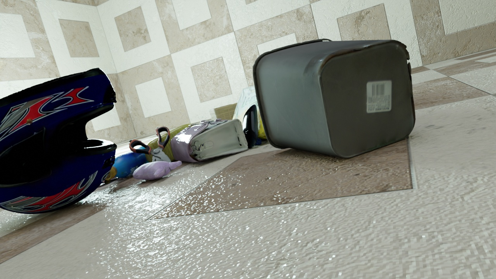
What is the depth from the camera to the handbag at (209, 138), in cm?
90.5
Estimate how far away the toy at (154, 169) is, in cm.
79.4
